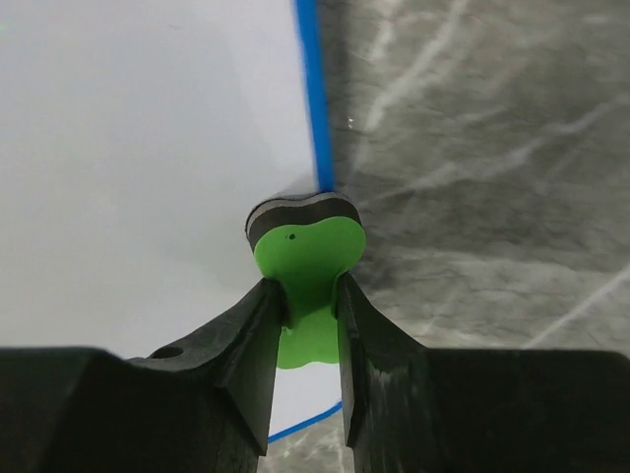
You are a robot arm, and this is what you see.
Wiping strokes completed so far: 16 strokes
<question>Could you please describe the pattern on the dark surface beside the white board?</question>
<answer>It has a grey marble-like pattern with pale veins running across it.</answer>
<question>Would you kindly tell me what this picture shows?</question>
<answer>A black two-fingered gripper is holding a green, bone-shaped object with a dark layer over the edge of a blue-rimmed white board on a grey marbled surface.</answer>
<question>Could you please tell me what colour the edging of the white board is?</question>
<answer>The edging of the white board is blue.</answer>
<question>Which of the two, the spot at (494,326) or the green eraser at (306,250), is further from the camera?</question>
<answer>the spot at (494,326)</answer>
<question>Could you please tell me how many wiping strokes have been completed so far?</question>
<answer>So far, 16 strokes have been completed.</answer>
